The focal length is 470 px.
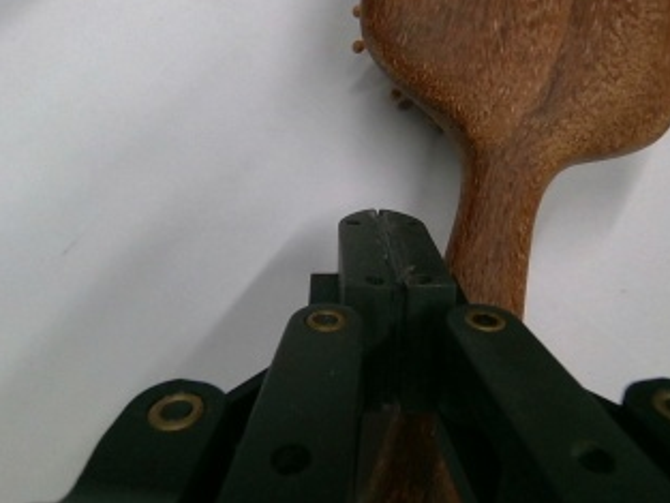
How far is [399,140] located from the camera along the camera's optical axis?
130mm

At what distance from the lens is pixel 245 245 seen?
4.58 inches

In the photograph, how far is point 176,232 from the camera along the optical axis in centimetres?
11.5

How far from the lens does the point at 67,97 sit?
0.119m

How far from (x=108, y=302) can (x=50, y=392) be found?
22mm

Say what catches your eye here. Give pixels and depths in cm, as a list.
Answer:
- brush handle (491,240): 9.6 cm

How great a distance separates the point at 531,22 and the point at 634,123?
3.3 centimetres

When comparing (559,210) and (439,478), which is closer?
(439,478)

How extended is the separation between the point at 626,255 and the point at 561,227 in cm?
2.1

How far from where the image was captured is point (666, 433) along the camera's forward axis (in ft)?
0.157

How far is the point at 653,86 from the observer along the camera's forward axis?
0.102 m

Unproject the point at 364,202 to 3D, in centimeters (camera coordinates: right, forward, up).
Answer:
(0.8, 12.4, 1.3)

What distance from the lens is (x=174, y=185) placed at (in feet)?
0.385

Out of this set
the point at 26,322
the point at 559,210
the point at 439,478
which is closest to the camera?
the point at 439,478

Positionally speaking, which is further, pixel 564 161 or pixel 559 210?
pixel 559 210

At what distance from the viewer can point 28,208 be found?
11.1cm

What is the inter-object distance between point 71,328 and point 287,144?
0.068 m

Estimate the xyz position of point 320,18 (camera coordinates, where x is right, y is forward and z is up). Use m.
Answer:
(-0.004, 0.137, 0.069)
